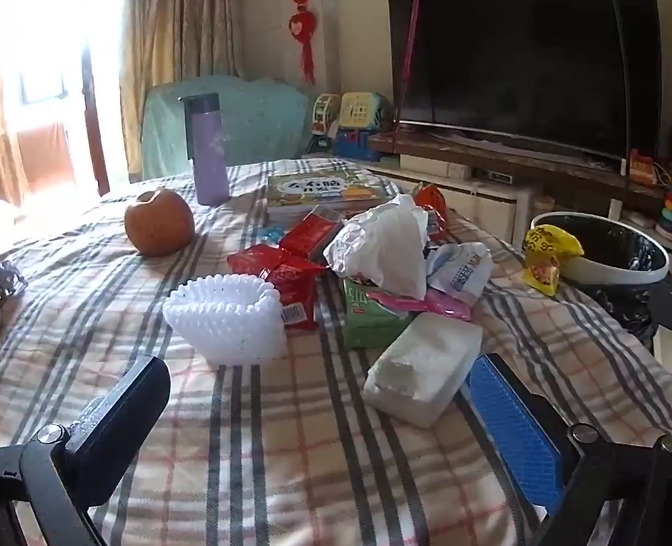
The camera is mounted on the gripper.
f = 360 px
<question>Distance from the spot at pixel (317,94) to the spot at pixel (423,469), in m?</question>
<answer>~2.174 metres</answer>
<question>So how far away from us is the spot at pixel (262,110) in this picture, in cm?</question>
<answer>~182.3 centimetres</answer>
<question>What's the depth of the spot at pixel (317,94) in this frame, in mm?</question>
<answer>~1999 millimetres</answer>
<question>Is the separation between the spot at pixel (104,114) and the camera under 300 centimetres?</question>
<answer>yes</answer>
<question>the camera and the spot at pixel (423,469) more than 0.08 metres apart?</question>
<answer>yes</answer>
